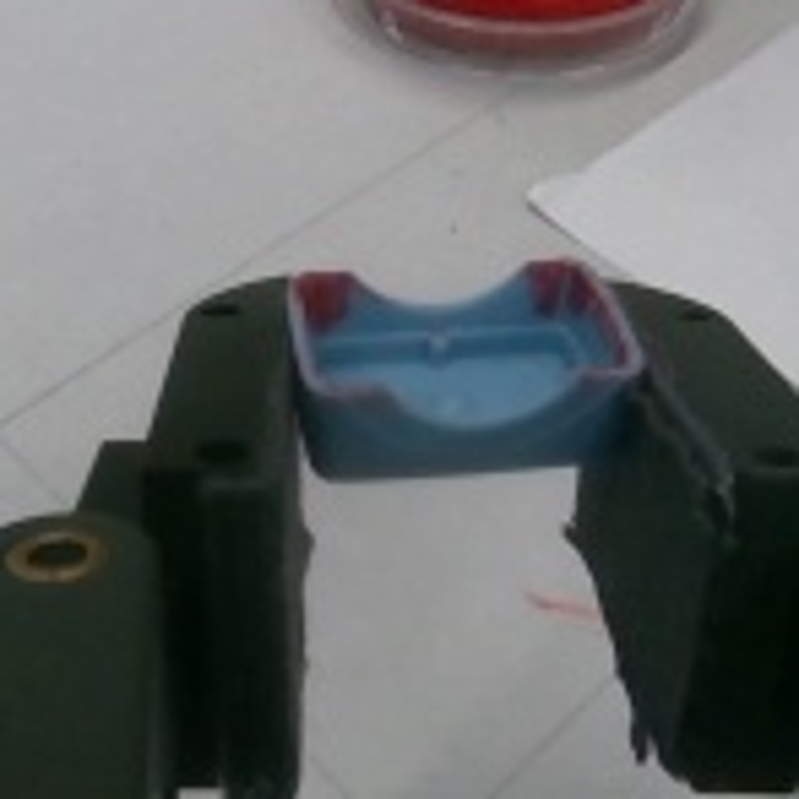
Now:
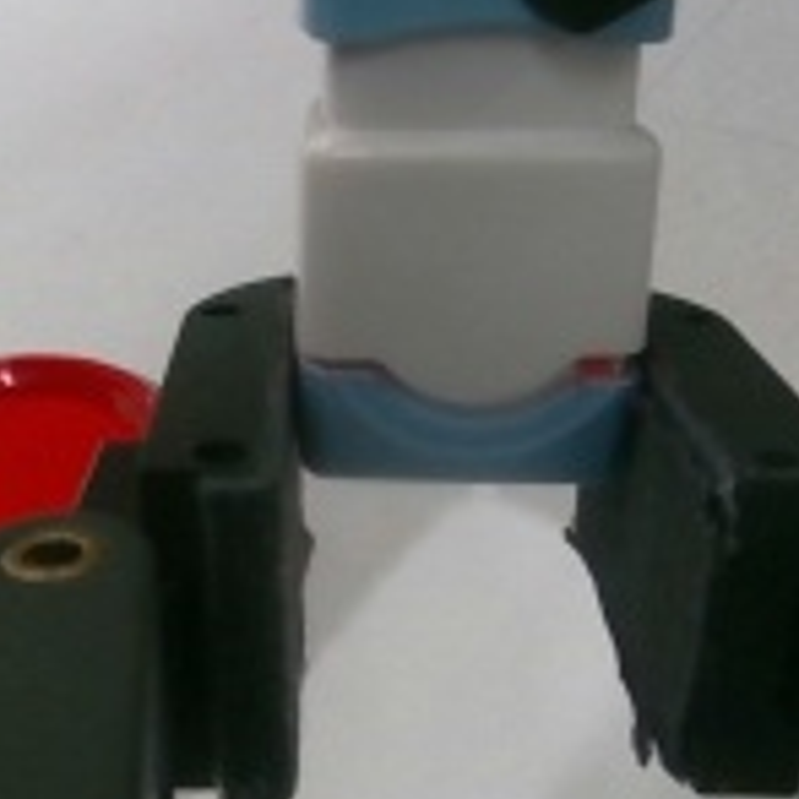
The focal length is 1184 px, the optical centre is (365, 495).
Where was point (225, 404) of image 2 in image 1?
on the gripper
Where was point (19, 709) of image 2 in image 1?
on the gripper
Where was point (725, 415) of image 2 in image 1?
on the gripper
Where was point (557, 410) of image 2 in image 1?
moved
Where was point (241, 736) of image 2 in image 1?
on the gripper
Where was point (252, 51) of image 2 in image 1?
out of view
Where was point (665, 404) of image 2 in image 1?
on the gripper
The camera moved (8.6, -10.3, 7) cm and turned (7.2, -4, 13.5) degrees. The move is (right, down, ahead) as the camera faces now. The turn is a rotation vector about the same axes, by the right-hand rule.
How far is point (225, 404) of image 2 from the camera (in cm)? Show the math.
In image 1: it moves with the camera, so can't triangulate
Depth ≈ 8.5 cm
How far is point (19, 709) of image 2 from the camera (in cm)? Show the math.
In image 1: it moves with the camera, so can't triangulate
Depth ≈ 6.0 cm
